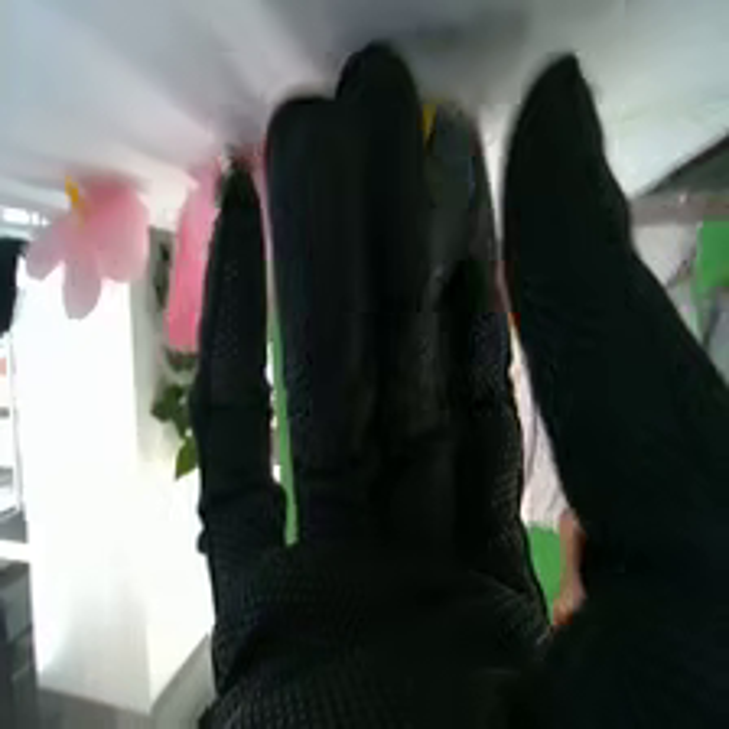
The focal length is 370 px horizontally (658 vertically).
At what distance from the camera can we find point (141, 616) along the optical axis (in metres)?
2.602

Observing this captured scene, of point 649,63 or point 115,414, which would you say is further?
point 115,414

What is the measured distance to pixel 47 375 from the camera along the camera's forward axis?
8.398 feet

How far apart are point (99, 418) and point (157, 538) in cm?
62.9

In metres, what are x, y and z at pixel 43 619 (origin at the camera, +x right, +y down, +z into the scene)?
(-2.373, 1.063, 2.672)

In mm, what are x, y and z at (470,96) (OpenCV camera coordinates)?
(29, -43, 105)

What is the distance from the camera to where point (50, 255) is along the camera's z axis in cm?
15.6

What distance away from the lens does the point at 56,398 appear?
8.411ft

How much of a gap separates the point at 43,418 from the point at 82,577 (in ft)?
2.280

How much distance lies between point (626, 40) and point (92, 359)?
10.313ft

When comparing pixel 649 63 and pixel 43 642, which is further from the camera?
pixel 43 642

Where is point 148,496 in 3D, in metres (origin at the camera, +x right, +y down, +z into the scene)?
(-1.590, 0.546, 2.639)

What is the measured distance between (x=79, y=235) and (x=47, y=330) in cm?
318.8

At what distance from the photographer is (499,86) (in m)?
0.101

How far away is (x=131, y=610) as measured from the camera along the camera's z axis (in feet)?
8.547

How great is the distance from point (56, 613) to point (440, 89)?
3.598 m

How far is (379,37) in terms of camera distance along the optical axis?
0.080 metres

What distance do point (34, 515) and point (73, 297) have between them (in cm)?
342.4

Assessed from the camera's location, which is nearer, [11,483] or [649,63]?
[649,63]

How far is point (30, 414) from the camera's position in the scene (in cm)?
258.6

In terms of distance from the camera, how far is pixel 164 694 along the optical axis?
2.773m
